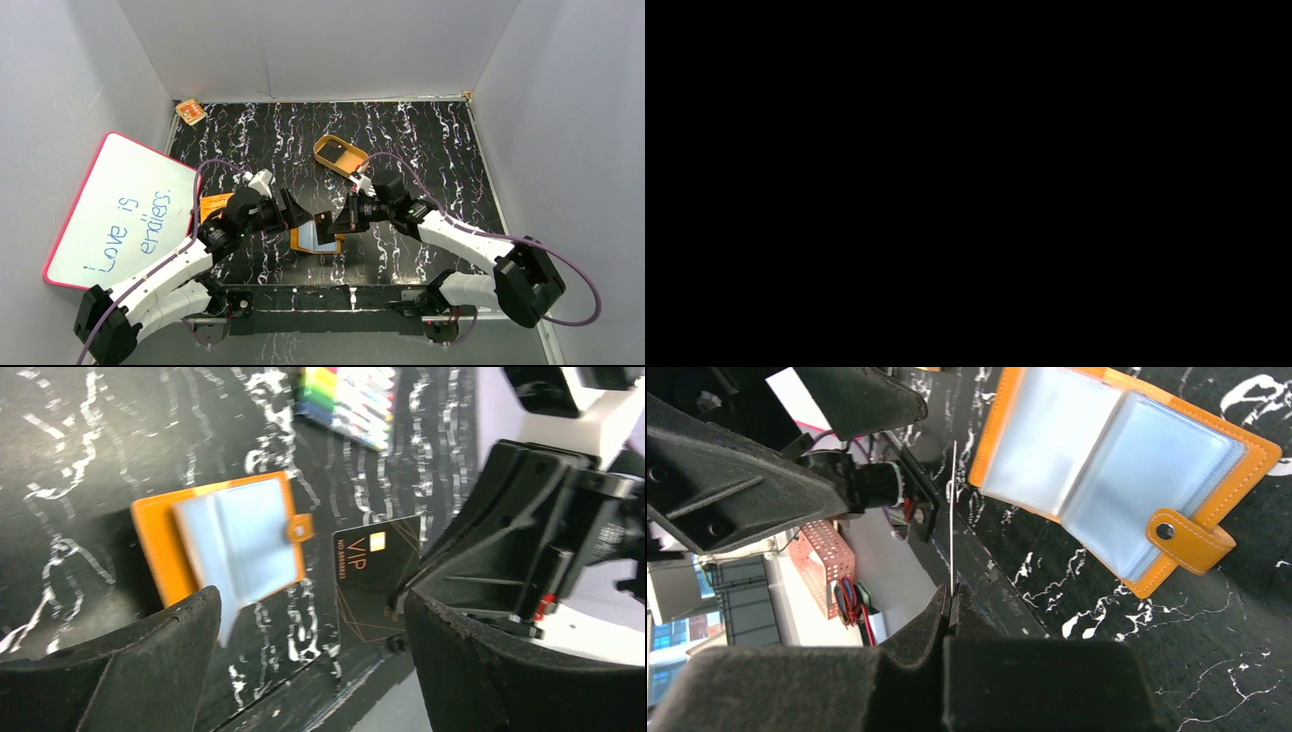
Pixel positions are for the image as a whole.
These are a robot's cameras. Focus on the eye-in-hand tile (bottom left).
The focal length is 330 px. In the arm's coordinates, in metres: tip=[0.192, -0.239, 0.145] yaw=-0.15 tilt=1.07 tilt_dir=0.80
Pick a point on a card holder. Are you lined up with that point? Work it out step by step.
Card holder: at (220, 539)
Going straight down, the gripper lands at: (199, 570)
Offset right in the image ~ 0.024 m
Offset up in the image ~ 0.020 m
Image right, in the arm's axes = (cos(yaw), sin(yaw)) = (cos(-0.15), sin(-0.15)) = (0.989, -0.149)
Image up, in the arm's axes = (-sin(yaw), cos(yaw)) = (0.149, 0.989)
Move = offset right * image right + offset up * image up = 0.024 * (0.989, -0.149) + 0.020 * (0.149, 0.989) = (0.027, 0.016) m
Target = tip + move = (0.192, -0.239) + (0.027, 0.016) = (0.219, -0.223) m
Distance to move = sqrt(0.027**2 + 0.016**2) = 0.031 m
Lined up (within 0.02 m)? 0.031 >= 0.02, so no
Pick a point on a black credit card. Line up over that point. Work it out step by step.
Black credit card: at (373, 572)
Going straight down, the gripper lands at: (199, 570)
Offset right in the image ~ 0.057 m
Offset up in the image ~ 0.002 m
Image right, in the arm's axes = (cos(yaw), sin(yaw)) = (cos(-0.15), sin(-0.15)) = (0.989, -0.149)
Image up, in the arm's axes = (-sin(yaw), cos(yaw)) = (0.149, 0.989)
Move = offset right * image right + offset up * image up = 0.057 * (0.989, -0.149) + 0.002 * (0.149, 0.989) = (0.057, -0.007) m
Target = tip + move = (0.192, -0.239) + (0.057, -0.007) = (0.249, -0.246) m
Distance to move = sqrt(0.057**2 + (-0.007)**2) = 0.057 m
Lined up already (within 0.02 m)? 0.057 >= 0.02, so no
